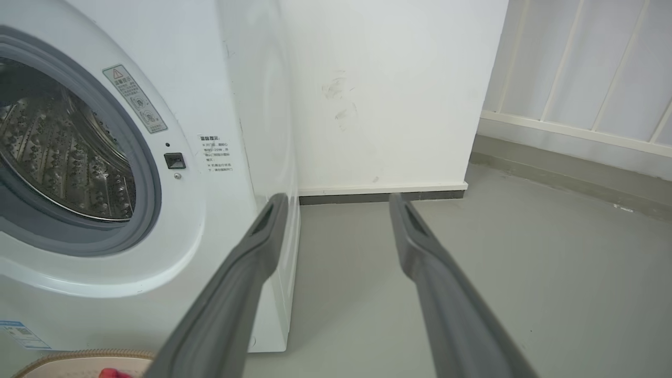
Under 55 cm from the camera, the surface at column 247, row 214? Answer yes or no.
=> yes
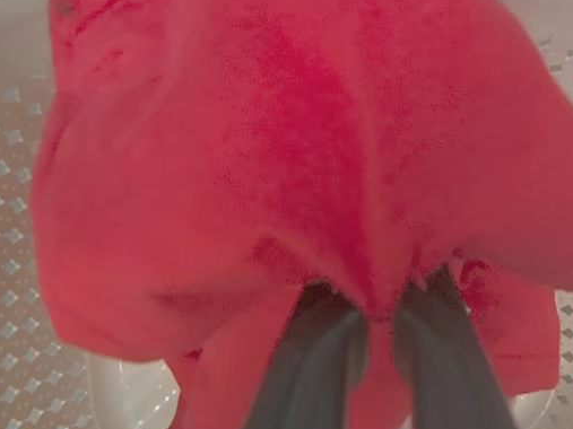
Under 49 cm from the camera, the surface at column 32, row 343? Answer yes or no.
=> yes
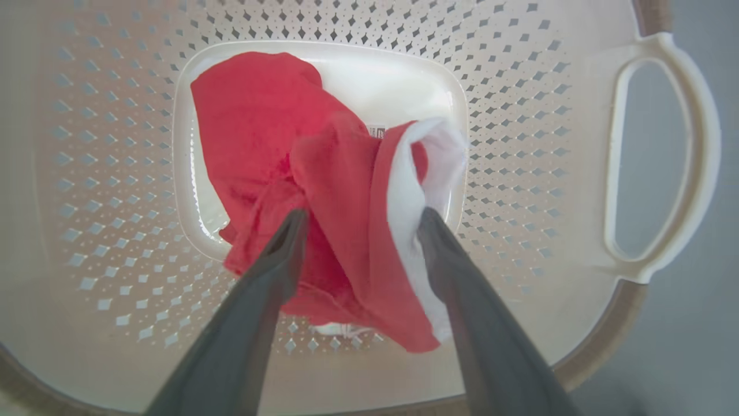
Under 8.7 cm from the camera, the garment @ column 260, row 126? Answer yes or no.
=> no
